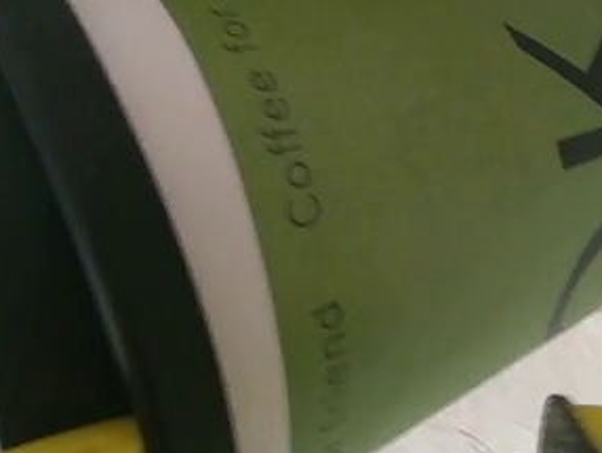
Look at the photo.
How far is it from the spot at pixel [22, 173] over to the round black plastic lid at [106, 241]? Measure in mm. Digits only. 12
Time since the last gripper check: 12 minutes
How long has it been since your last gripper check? 12 minutes
What's the range from the camera to the spot at pixel [588, 91]? Measure in mm. Digits only. 114
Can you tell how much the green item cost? No, I can't tell its price from what I see.
What is the depth value of the round black plastic lid at [106, 241]? Measure in mm. Digits only. 80
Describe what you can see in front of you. A green cylindrical item, which looks like a coffee cup or container, fills most of the view, with dark printing that includes the words 'Coffee for'. It has a pale band and a black end on the left. There are yellow and dark parts at the bottom corners, probably my gripper, and a pale surface at the lower right.
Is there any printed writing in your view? Yes, I can see dark lettering printed on a green surface.
